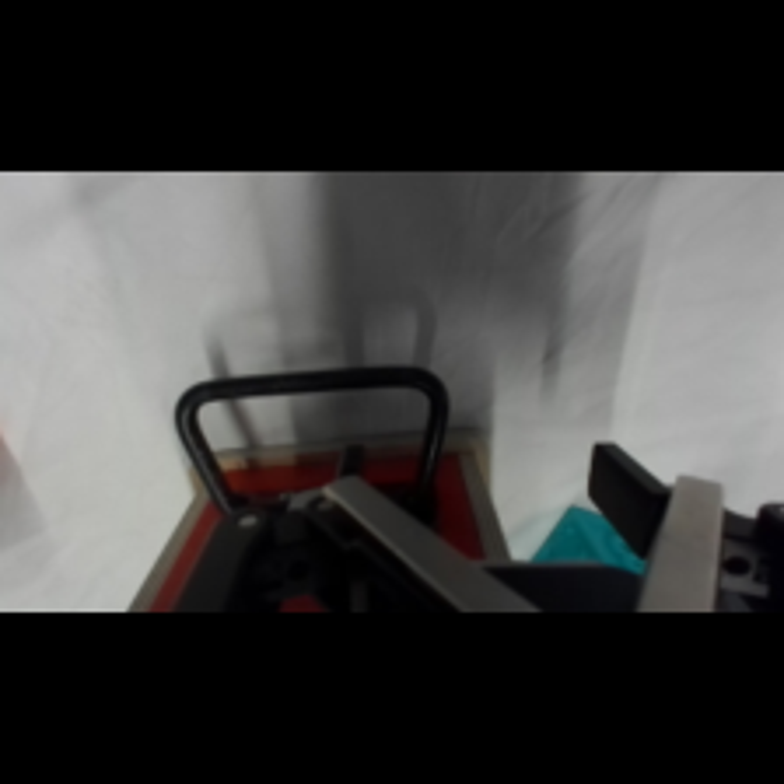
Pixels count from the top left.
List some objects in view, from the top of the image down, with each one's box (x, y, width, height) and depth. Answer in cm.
- black metal handle: [175, 368, 273, 146]; 15.6 cm
- teal object: [532, 508, 112, 66]; 23.7 cm

